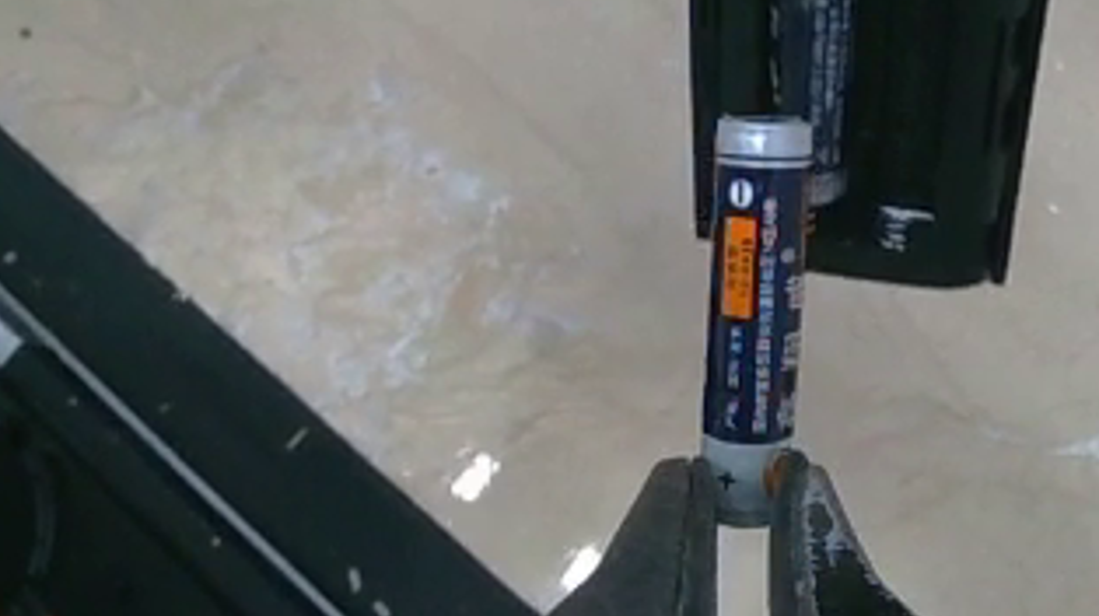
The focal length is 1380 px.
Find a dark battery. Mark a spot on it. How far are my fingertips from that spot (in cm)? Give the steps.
Where the fingertips would meet: at (746, 495), depth: about 14.9 cm
Dark battery: at (757, 148), depth: about 13.9 cm
Forward = object depth - fingertip depth = 13.9 - 14.9 = -1.0 cm
Right of the fingertips: about 0.1 cm
Down from the fingertips: about -3.6 cm
Total distance = sqrt(forward^2 + right^2 + down^2) = sqrt((-1.0)^2 + 0.1^2 + (-3.6)^2) = 3.7 cm
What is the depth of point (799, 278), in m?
0.145
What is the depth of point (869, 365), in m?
0.337
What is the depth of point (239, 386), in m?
0.378
